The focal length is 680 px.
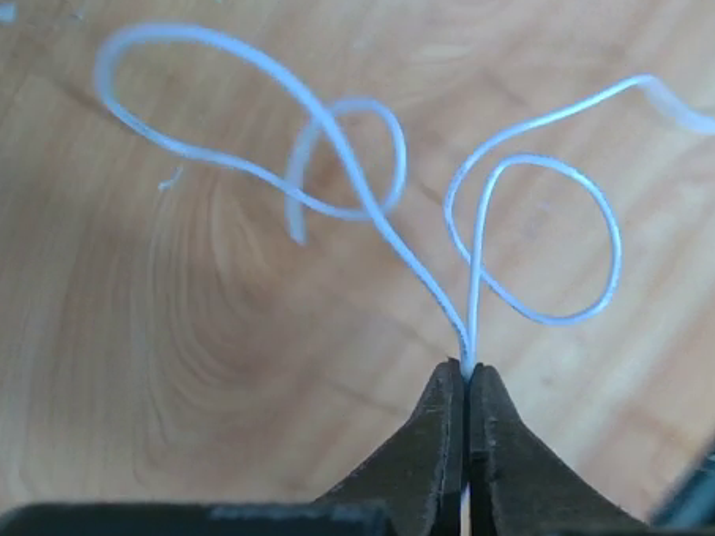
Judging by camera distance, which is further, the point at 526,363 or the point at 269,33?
the point at 526,363

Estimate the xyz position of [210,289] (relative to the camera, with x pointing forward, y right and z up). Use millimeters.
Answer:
(166, -33, -5)

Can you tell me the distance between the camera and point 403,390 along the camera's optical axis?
189mm

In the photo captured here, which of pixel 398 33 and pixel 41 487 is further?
pixel 41 487

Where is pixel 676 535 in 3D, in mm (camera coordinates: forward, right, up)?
(31, 16, -13)

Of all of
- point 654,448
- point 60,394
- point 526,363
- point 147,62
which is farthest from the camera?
point 654,448

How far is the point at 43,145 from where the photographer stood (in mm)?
147

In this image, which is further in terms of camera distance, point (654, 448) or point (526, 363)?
point (654, 448)

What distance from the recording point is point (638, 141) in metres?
0.173

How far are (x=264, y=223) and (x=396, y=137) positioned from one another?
0.118 ft

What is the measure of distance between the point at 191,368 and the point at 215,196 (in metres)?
0.044

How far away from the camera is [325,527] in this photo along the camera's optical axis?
0.113 feet

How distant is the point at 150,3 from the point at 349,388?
101mm

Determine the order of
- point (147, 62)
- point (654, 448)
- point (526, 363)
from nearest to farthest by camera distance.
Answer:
point (147, 62)
point (526, 363)
point (654, 448)

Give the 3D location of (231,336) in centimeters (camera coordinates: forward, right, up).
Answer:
(17.2, -3.0, -1.7)

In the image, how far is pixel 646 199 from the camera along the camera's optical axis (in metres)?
0.181

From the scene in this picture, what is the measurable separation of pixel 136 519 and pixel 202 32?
0.125 m

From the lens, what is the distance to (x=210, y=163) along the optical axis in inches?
6.08

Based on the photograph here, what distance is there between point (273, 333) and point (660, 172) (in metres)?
0.112

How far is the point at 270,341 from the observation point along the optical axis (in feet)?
0.572

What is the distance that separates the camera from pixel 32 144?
0.481 feet

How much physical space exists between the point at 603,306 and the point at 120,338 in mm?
128

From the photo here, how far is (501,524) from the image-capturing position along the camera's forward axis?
6.6 centimetres
